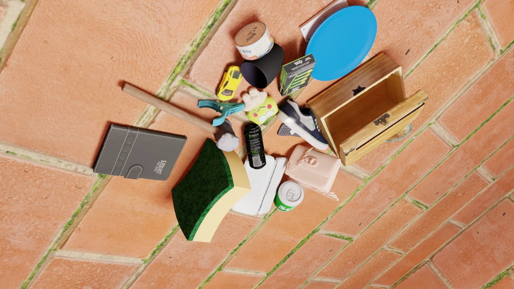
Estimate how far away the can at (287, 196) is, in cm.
128.9
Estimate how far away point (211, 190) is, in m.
1.015
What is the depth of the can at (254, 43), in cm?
85.9
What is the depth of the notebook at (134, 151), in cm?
98.7
